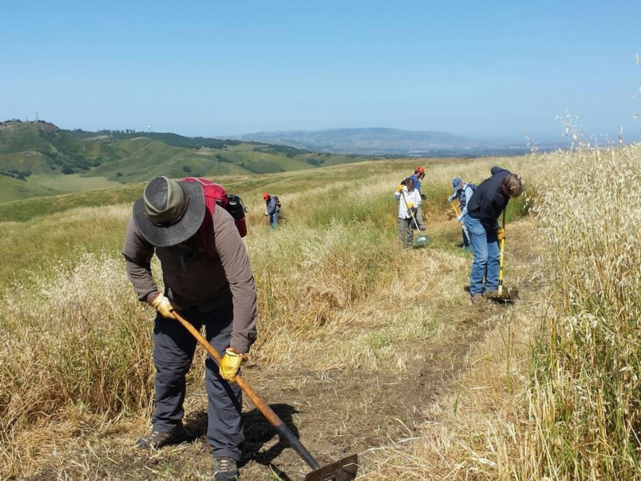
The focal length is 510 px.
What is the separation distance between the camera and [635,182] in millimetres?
2803

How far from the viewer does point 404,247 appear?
10766mm

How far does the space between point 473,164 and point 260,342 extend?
67.5 ft

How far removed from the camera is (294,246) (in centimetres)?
759

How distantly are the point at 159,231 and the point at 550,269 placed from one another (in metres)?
2.27

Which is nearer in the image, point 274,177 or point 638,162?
point 638,162

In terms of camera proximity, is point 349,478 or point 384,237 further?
point 384,237

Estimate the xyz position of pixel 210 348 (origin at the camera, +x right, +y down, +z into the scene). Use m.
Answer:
(-0.70, 0.69, 3.21)

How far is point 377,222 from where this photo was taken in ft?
47.4

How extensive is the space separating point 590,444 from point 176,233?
239 centimetres

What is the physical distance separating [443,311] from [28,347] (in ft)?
15.9

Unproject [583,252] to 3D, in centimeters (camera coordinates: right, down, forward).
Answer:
(137, 6, 262)

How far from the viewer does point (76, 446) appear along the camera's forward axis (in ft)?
11.9

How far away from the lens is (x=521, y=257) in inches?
368

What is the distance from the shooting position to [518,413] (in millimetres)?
2945

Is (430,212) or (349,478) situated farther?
(430,212)

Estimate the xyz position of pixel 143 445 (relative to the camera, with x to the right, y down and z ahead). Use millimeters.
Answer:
(-1262, 1465, 3607)

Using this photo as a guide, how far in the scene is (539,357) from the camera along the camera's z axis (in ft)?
8.96

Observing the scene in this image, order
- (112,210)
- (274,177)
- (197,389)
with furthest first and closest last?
(274,177) → (112,210) → (197,389)

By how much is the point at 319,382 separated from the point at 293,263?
94.2 inches

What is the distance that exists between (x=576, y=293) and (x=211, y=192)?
220cm

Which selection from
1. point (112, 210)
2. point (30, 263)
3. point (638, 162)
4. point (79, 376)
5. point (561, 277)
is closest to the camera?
point (561, 277)

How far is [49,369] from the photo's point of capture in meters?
3.85
